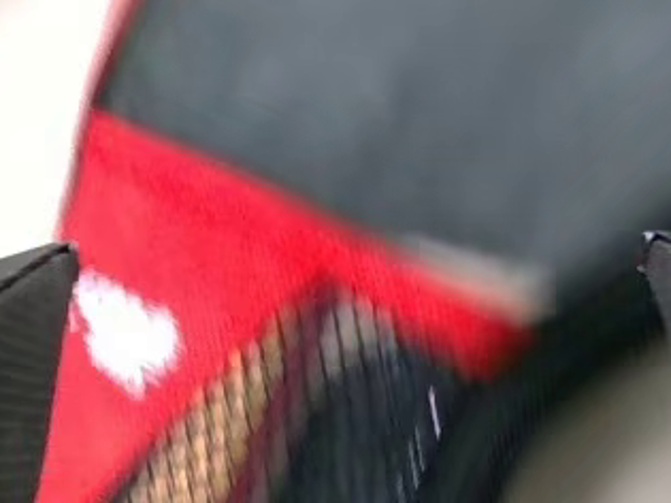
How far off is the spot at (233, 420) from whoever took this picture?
162 mm

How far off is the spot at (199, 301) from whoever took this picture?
172 mm

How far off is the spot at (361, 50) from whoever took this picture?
195 mm

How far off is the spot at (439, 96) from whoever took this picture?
182 mm

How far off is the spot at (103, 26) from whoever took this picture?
235 mm

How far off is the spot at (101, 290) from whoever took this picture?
183 mm

